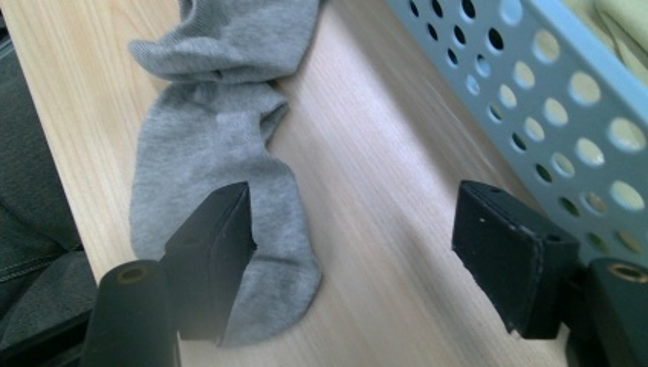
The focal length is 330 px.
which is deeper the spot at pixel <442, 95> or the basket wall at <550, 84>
the spot at pixel <442, 95>
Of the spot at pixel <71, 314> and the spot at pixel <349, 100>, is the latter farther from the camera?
no
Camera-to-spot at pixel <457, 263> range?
about 14.7 centimeters
